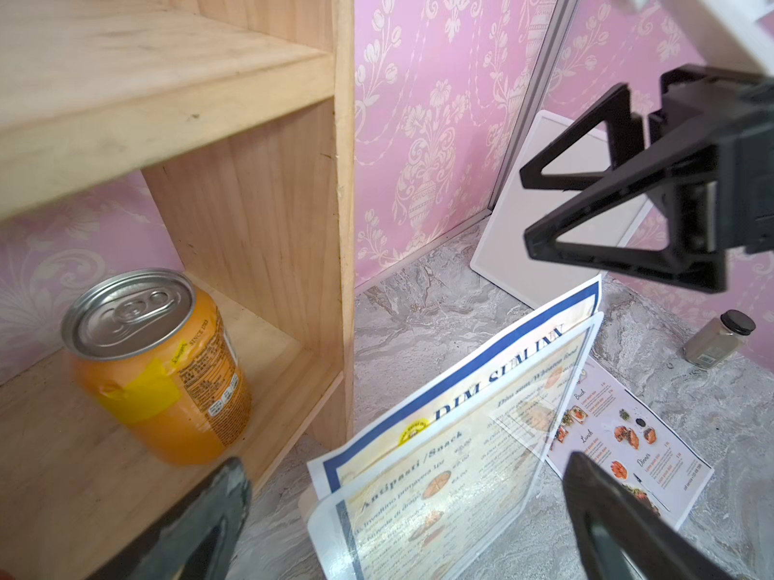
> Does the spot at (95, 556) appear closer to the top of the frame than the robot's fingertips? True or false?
False.
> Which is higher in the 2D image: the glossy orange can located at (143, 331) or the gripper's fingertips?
The glossy orange can located at (143, 331) is higher in the 2D image.
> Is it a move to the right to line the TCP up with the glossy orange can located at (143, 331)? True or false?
false
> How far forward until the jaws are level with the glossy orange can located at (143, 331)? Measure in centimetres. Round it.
6 cm or so.
